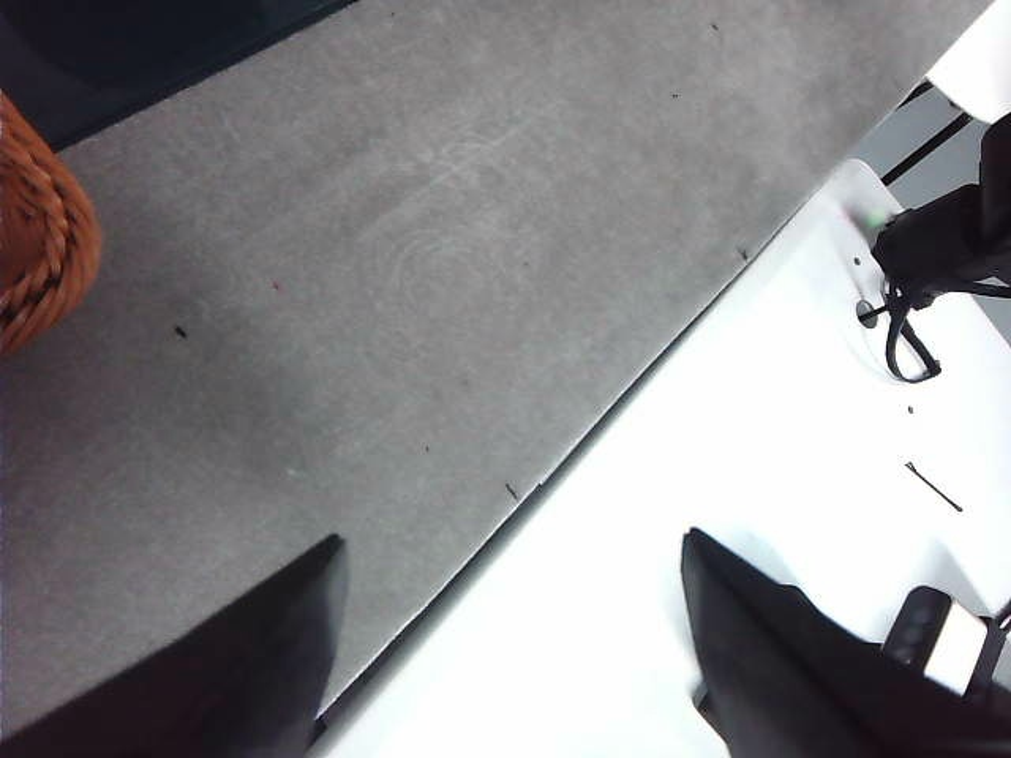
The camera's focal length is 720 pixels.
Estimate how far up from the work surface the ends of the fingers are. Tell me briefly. The tool tip's height over the work surface is 19.5 centimetres.
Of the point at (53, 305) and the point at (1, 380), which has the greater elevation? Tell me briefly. Of the point at (53, 305) and the point at (1, 380), the point at (53, 305) is higher.
